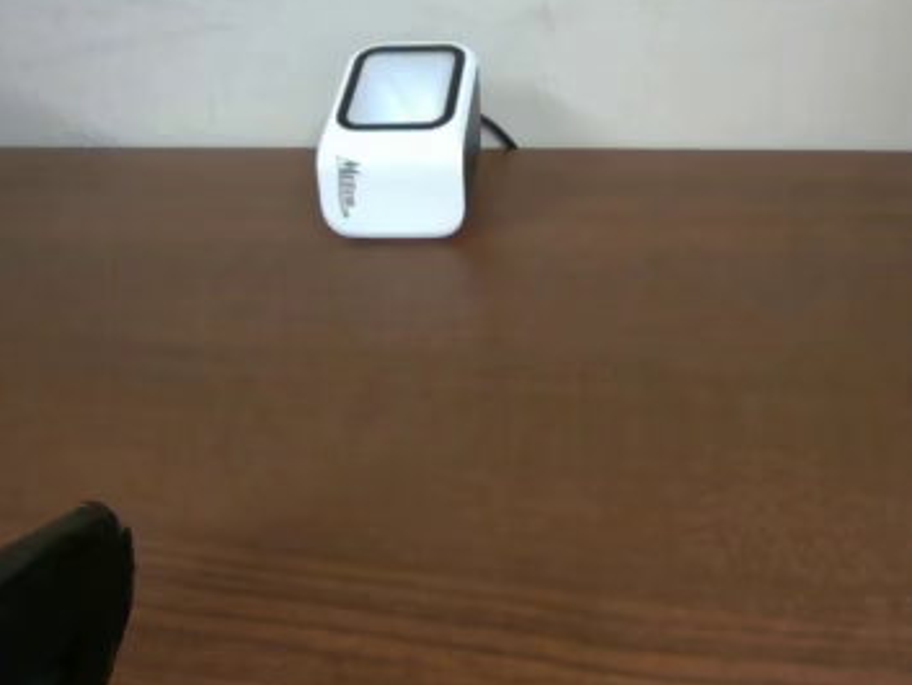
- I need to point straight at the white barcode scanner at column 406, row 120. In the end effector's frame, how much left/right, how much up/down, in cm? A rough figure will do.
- left by 8 cm and down by 7 cm
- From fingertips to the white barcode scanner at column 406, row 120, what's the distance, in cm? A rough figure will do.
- around 44 cm
